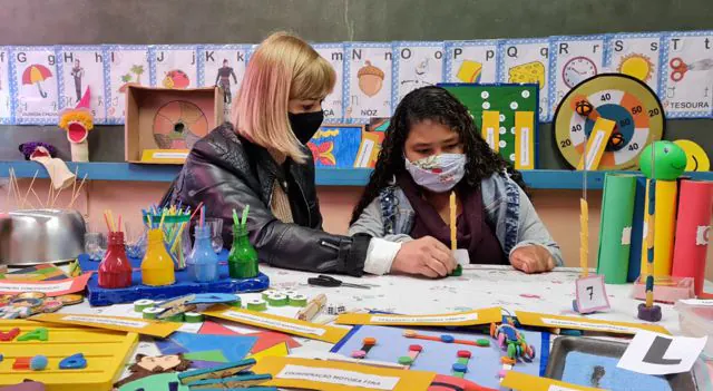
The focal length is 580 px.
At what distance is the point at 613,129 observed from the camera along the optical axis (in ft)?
7.50

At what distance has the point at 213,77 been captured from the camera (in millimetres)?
2545

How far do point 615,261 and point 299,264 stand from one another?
65 centimetres

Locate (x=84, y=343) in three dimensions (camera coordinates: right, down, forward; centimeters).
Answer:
(-35, 19, 74)

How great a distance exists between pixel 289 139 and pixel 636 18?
5.24ft

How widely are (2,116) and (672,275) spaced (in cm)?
282

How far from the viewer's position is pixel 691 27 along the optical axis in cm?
222

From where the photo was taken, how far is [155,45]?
8.45ft

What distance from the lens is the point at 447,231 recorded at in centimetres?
162

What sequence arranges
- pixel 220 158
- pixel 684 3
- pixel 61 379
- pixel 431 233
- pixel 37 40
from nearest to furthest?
pixel 61 379
pixel 220 158
pixel 431 233
pixel 684 3
pixel 37 40

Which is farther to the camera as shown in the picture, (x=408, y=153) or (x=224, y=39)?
(x=224, y=39)

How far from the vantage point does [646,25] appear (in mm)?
2248

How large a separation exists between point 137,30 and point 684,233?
7.61ft

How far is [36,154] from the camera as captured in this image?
2.61 meters

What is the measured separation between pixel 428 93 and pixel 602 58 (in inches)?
38.0

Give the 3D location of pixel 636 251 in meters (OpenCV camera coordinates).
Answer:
(0.57, 0.11, 1.18)

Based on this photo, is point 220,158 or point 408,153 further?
point 408,153

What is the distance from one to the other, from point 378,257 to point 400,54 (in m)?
1.39

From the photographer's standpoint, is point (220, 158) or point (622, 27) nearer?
point (220, 158)

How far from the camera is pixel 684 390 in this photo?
2.16 ft

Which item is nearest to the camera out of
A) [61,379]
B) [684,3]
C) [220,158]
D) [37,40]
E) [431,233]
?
[61,379]

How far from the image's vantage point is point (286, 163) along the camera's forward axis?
1.57 metres

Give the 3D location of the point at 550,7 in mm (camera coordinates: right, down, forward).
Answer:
(763, -739, 2291)
